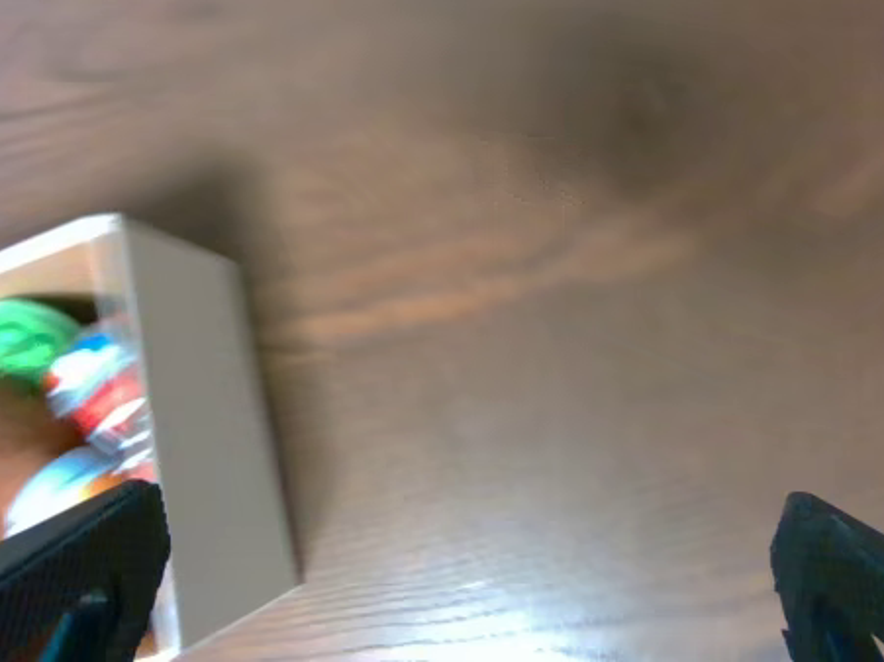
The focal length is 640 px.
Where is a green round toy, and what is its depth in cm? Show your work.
Position in the image: (16, 335)
Edges: (6, 374), (24, 299)
Span in the image = sqrt((24 - 6)**2 + (374 - 299)**2) = 77 px
Actual span ~ 4.1 cm
Depth = focal length * actual span / span in the image = 640 * 4.1 / 77 = 34.1 cm
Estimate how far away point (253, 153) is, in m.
0.386
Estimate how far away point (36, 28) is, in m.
0.442
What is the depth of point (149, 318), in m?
0.284
